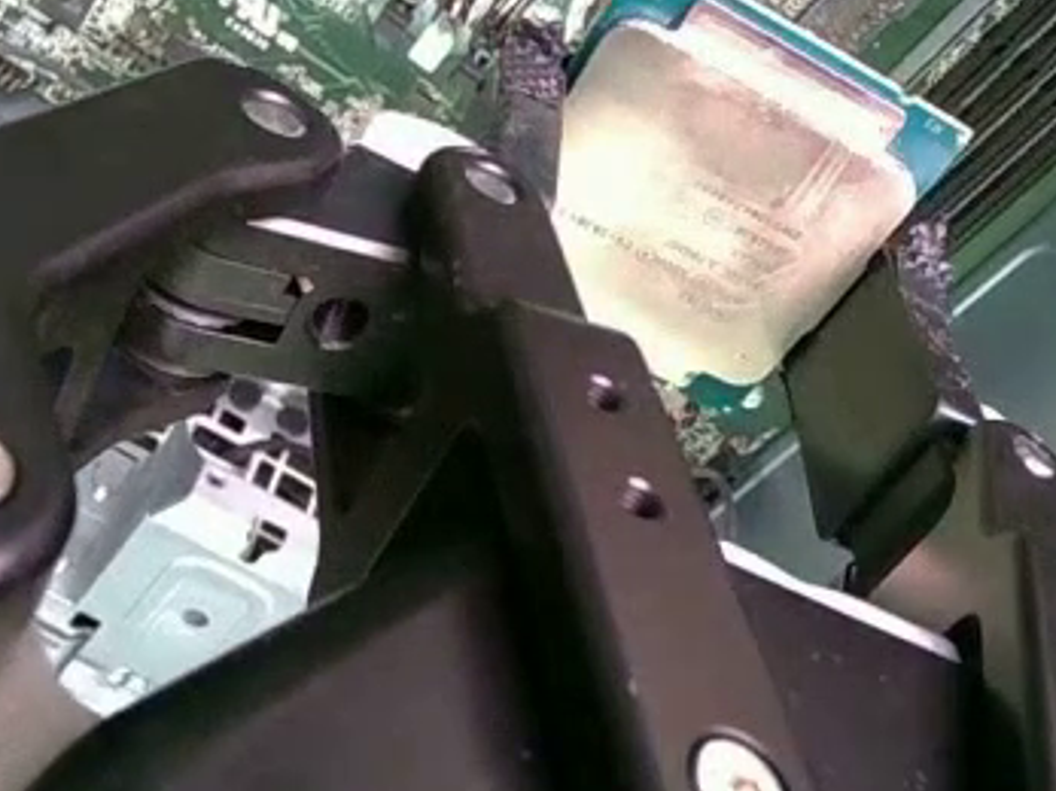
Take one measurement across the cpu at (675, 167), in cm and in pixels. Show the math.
Real size ≈ 4.2 cm
Endpoints: (563, 98), (856, 278)
Size in pixels = sqrt((856 - 563)^2 + (278 - 98)^2) = 344 px
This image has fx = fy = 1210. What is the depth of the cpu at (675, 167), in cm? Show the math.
Distance from the camera = focal length * real size / size in pixels = 1210 * 4.2 / 344 = 14.8 cm
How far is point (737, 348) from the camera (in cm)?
15.6
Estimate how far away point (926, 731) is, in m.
0.083
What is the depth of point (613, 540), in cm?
7.3
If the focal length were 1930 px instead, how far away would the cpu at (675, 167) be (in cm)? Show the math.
Distance from the camera = focal length * real size / size in pixels = 1930 * 4.2 / 344 = 23.6 cm
